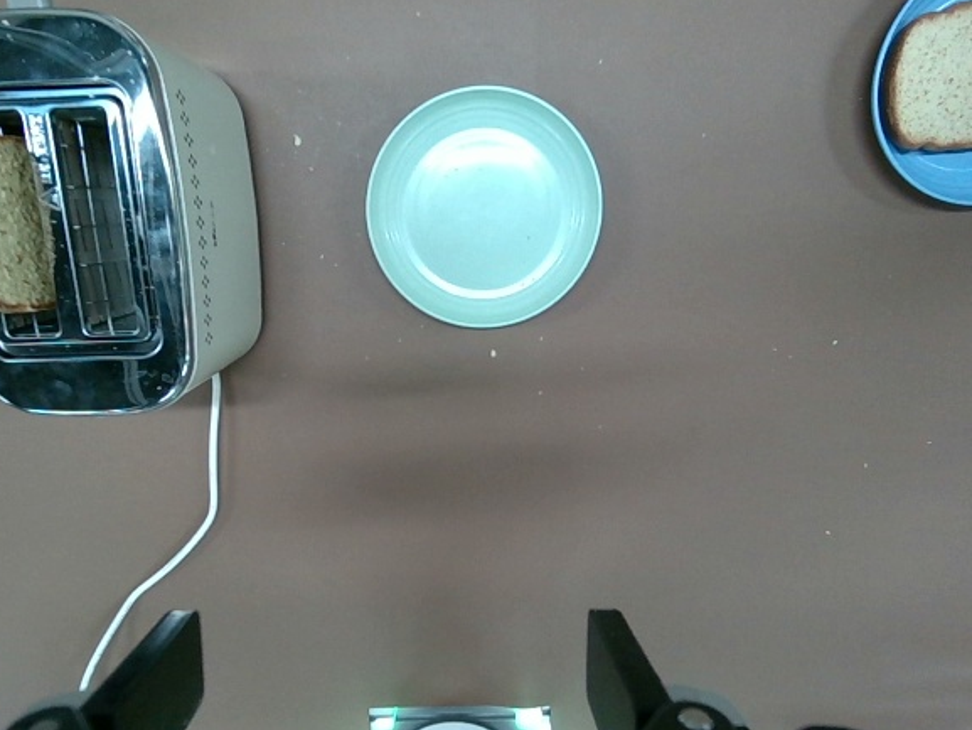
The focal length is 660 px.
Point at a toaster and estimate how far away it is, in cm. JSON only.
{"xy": [132, 132], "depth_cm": 39.2}
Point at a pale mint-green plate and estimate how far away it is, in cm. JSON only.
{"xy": [484, 201], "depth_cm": 56.6}
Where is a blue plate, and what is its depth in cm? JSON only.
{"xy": [940, 176], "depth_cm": 55.1}
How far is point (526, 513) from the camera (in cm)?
64.6
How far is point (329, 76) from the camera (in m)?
0.549
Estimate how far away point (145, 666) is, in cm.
12.3
